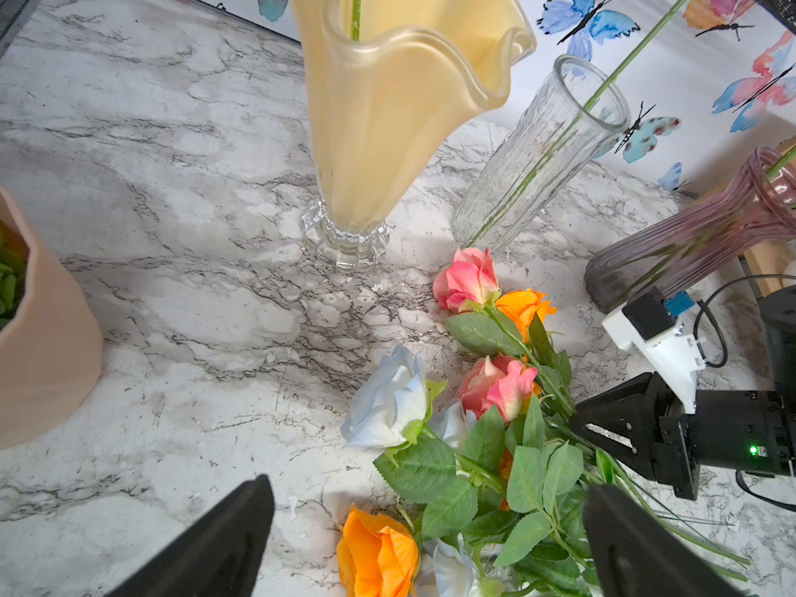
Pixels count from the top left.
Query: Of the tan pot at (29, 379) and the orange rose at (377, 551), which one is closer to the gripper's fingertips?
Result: The orange rose
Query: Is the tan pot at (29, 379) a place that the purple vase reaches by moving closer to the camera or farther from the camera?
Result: Closer
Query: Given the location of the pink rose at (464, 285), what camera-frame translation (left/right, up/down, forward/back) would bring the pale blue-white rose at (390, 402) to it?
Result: 5.7 centimeters right, then 7.5 centimeters up, then 9.5 centimeters forward
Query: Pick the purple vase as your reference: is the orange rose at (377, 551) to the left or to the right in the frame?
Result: Left
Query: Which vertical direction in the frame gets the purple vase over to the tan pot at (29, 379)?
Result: Down
